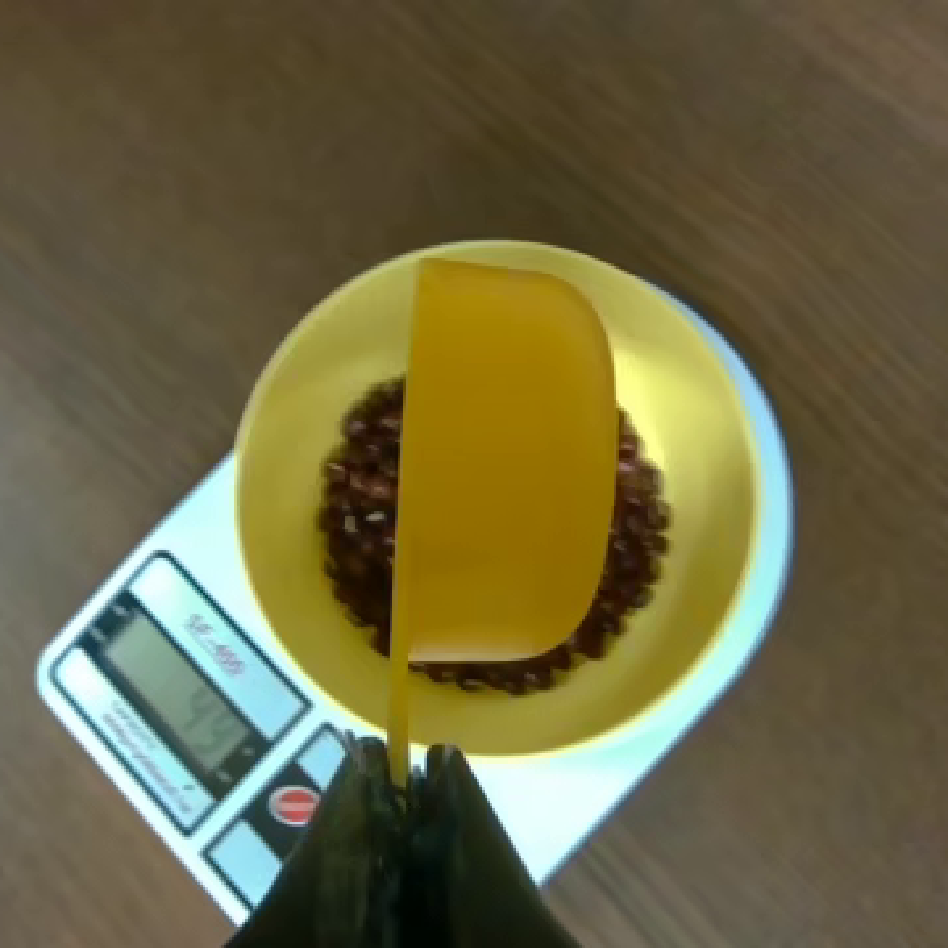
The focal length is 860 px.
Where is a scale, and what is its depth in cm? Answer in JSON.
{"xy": [175, 688], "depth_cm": 25.8}
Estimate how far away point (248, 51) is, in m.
0.323
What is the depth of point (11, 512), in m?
0.295
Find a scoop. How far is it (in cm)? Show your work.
Pixel: (509, 417)
Edges: (400, 518), (607, 531)
Size in pixels = sqrt((607 - 400)^2 + (531 - 518)^2) = 207 px
Real size: about 2.9 cm
Depth = focal length * real size / size in pixels = 860 * 2.9 / 207 = 12.0 cm
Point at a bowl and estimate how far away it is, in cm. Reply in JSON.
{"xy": [338, 356], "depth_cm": 22.0}
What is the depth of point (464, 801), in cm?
7.7
